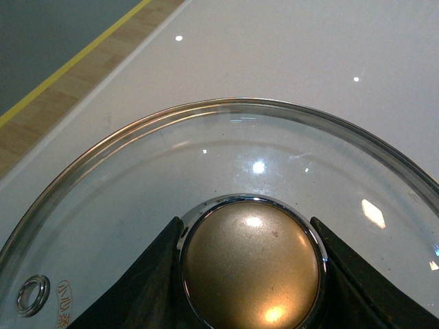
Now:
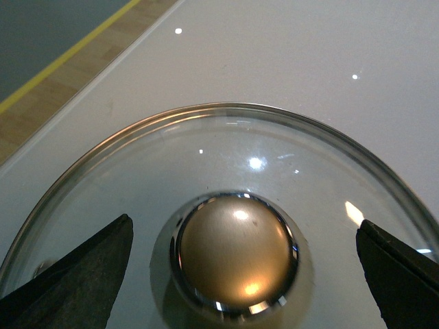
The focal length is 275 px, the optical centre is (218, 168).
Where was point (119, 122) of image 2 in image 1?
[115, 122]
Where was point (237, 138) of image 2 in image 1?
[246, 136]
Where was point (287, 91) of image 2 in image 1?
[297, 85]
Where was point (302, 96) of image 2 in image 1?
[315, 90]
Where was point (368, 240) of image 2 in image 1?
on the gripper
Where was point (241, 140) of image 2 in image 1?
[250, 138]
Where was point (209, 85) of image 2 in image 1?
[213, 81]
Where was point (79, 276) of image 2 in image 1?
on the gripper
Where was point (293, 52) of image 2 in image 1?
[302, 45]
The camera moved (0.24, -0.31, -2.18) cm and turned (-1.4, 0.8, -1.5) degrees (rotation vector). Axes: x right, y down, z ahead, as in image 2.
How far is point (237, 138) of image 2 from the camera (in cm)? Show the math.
Same point in image 1: (246, 136)
Lens distortion: small
With the camera's turn undone = (246, 136) rotated by (1.4, -0.8, 1.5) degrees = (243, 130)
Disparity in y = 130 − 138 = -8 px, too small to triangulate
Depth ≈ 21.3 cm
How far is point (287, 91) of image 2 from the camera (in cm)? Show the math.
Same point in image 1: (297, 85)
Lens distortion: small
With the camera's turn undone = (297, 85) rotated by (1.4, -0.8, 1.5) degrees = (296, 80)
Disparity in y = 80 − 91 = -11 px
Pixels from centre = 80 − 168 = -88 px
Depth = (focal length × move down − pixels from centre × move ahead) / disparity = (275 × (-0.31) − (-88) × (-2.18)) / (-11) = (-85.25 − 191.84) / (-11) = -277.09 / (-11) = 25.2 cm
